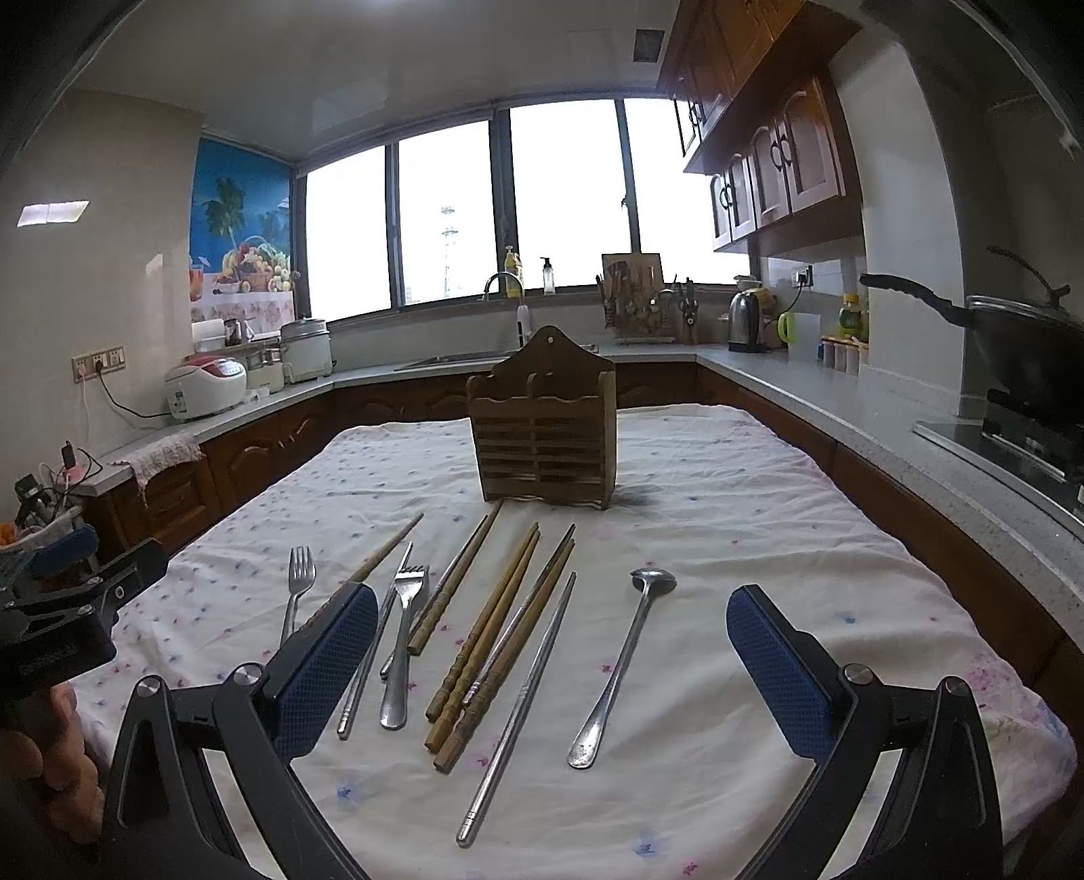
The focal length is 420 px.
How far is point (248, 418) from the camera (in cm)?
108.1
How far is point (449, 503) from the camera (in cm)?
46.7
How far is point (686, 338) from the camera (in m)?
1.740
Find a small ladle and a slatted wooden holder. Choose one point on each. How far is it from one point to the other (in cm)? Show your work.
Small ladle: at (652, 581), depth ≈ 29.4 cm
Slatted wooden holder: at (543, 413), depth ≈ 41.6 cm
Offset across the image ≈ 16.0 cm
Depth offset = 41.6 − 29.4 = 12.2 cm
Total distance = √(offset across the image² + depth offset²) = √(16.0² + 12.2²) = 20.1 cm
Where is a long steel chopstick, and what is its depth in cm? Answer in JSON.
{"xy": [506, 744], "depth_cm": 17.8}
